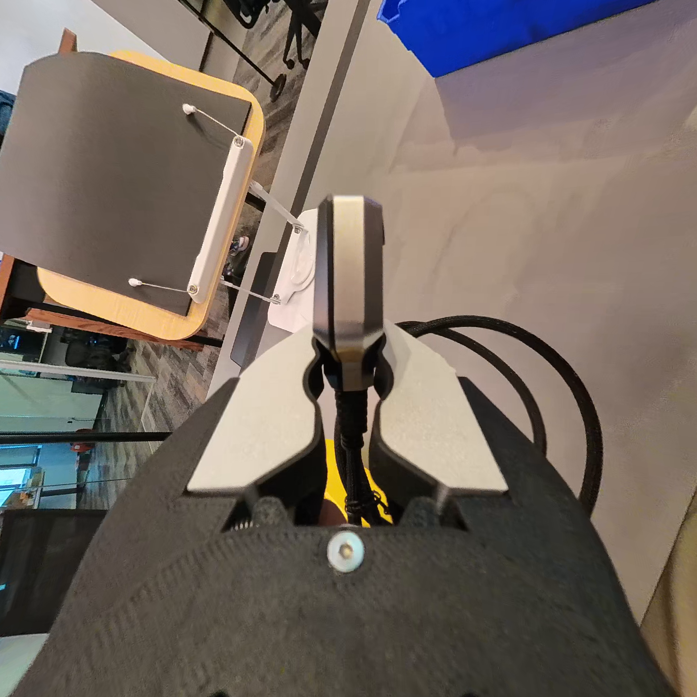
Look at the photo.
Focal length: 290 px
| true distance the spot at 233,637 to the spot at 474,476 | 5.1 centimetres |
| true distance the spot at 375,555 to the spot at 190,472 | 4.4 centimetres |
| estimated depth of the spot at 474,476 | 6.5 centimetres |
